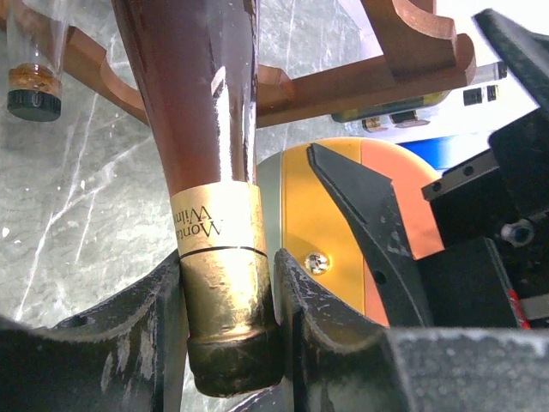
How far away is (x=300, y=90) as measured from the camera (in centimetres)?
27.4

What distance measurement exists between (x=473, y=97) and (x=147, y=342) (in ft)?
2.530

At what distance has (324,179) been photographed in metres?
0.194

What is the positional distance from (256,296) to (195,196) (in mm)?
36

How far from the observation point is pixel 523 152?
0.616 ft

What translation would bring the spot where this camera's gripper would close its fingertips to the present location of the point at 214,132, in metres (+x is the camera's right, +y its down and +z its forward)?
(-0.003, -0.041, -0.036)

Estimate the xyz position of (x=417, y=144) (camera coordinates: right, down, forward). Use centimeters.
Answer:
(27.3, -11.7, 72.6)

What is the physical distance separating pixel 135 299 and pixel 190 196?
0.036m

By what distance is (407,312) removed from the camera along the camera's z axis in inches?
7.95

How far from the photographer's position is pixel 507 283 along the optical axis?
188mm

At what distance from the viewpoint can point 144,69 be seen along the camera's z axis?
115 millimetres

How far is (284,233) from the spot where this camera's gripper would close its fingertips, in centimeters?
19.3

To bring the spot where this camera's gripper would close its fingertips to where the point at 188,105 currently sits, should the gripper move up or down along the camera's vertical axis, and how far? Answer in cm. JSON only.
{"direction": "up", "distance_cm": 4.9}

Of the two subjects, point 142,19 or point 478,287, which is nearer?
point 142,19

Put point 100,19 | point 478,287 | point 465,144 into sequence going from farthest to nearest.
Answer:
point 465,144 > point 100,19 > point 478,287

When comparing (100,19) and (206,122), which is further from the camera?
(100,19)

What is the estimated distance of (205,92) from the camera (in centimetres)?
11.2

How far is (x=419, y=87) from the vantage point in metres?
0.240

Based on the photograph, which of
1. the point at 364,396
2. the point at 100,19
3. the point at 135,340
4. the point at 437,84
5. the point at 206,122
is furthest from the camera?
the point at 100,19

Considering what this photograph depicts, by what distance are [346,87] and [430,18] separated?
0.067 m

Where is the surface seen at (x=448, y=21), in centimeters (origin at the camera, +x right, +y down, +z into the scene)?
(9.5, -10.1, 20.7)

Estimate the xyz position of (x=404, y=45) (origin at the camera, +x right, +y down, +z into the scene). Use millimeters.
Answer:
(74, -92, 217)

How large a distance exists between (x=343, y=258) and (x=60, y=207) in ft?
0.752

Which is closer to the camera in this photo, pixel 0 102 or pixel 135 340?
pixel 135 340

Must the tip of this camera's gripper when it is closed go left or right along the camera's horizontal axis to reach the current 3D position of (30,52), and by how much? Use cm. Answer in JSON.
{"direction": "left", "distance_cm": 13.0}

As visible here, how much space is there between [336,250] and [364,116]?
475 mm

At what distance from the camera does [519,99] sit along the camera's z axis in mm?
736
